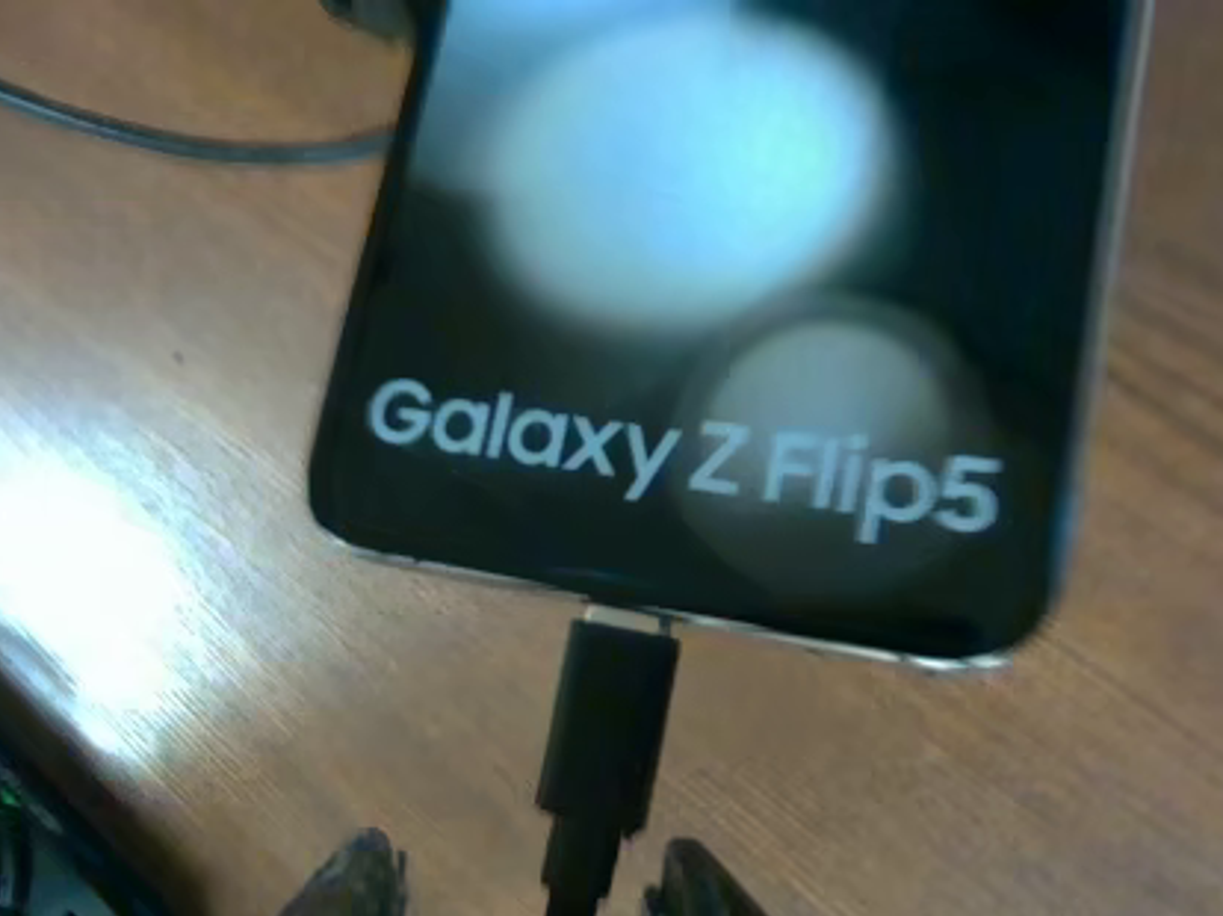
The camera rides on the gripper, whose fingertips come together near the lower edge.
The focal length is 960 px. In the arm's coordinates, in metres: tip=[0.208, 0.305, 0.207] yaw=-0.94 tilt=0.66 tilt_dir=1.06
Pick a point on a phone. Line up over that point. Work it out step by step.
Phone: at (713, 367)
Going straight down, the gripper lands at: (530, 882)
Error right in the image: about 0.020 m
Error up in the image: about 0.047 m
Image right, in the arm's axes = (cos(yaw), sin(yaw)) = (cos(-0.94), sin(-0.94)) = (0.590, -0.808)
Image up, in the arm's axes = (-sin(yaw), cos(yaw)) = (0.808, 0.590)
Move = error right * image right + error up * image up = 0.020 * (0.590, -0.808) + 0.047 * (0.808, 0.590) = (0.050, 0.012) m
Goal = tip + move = (0.208, 0.305) + (0.050, 0.012) = (0.258, 0.317) m
Distance to move = sqrt(0.050^2 + 0.012^2) = 0.051 m
Already lined up (within 0.02 m)? 0.051 >= 0.02, so no
